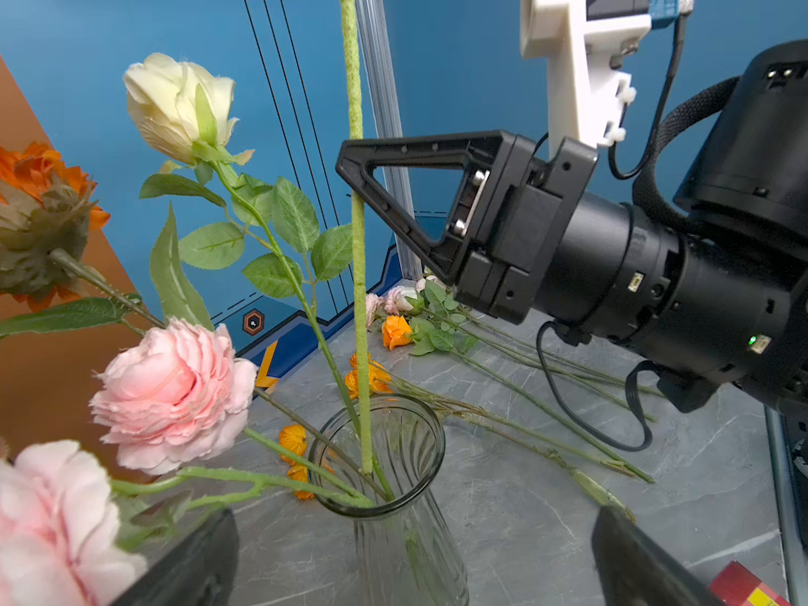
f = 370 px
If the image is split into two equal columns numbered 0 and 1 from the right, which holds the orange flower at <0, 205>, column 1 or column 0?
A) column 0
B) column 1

B) column 1

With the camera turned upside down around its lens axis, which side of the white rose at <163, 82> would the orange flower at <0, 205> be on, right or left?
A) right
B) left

A) right

